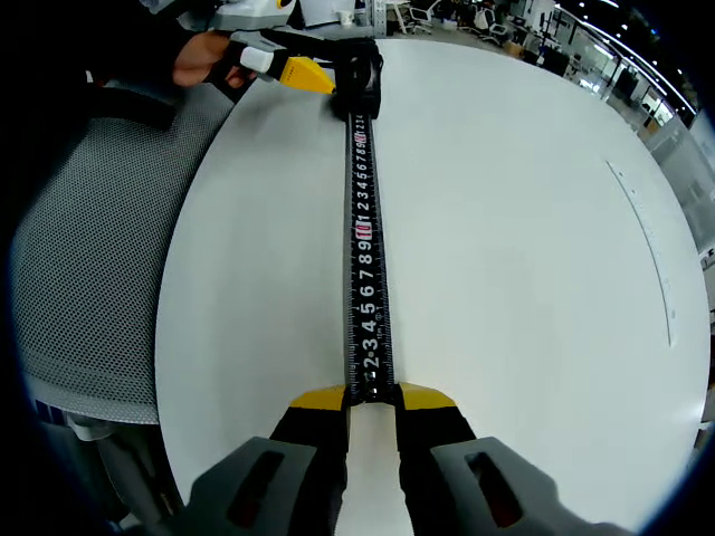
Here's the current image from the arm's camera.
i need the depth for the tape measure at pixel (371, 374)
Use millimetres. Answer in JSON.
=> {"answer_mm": 114}
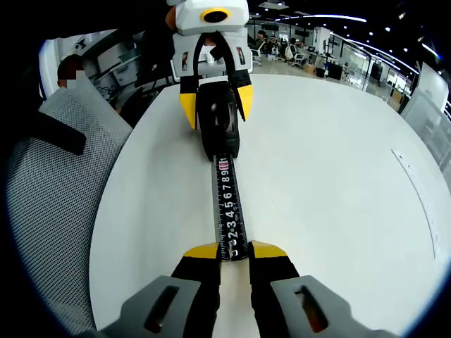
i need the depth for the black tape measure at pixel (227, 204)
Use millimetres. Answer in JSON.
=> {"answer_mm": 140}
